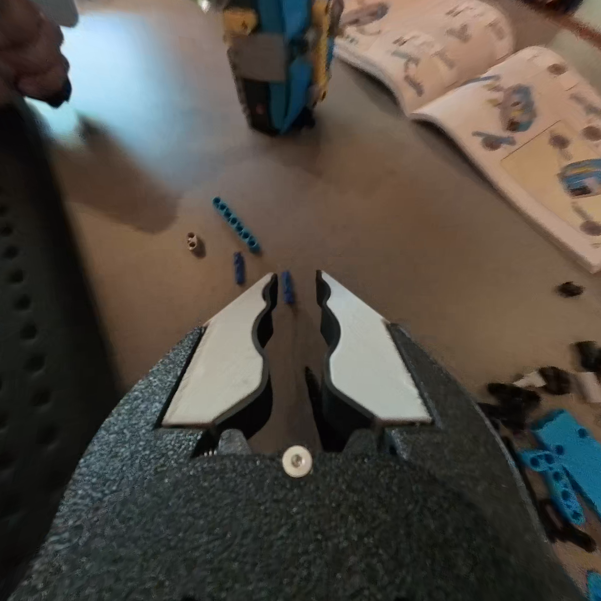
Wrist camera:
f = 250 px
What's the depth to the surface at <543, 53>?
Answer:
Depth: 21.7cm.
What's the depth to the surface at <331, 371>?
Answer:
Depth: 7.6cm.
What's the depth to the surface at <572, 490>?
Answer:
Depth: 13.1cm.
What's the depth to the surface at <556, 514>?
Answer:
Depth: 12.6cm.
What's the depth to the surface at <312, 79>?
Answer:
Depth: 18.3cm.
